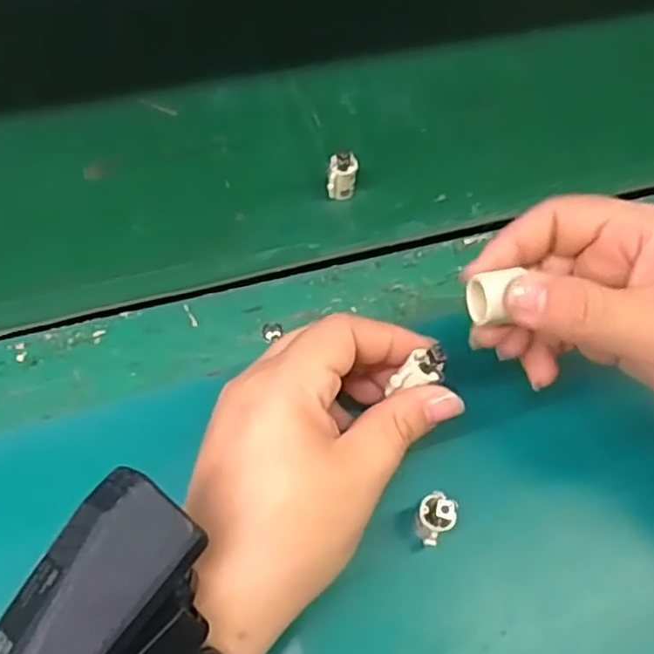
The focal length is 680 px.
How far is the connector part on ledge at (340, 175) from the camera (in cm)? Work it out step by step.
Endpoints: (346, 150), (336, 200)
Actual size ≈ 2.7 cm
Size in the image = √((346 − 336)² + (200 − 150)²) = 51 px
Depth = focal length × actual size ÷ size in the image = 680 × 2.7 ÷ 51 = 36.0 cm
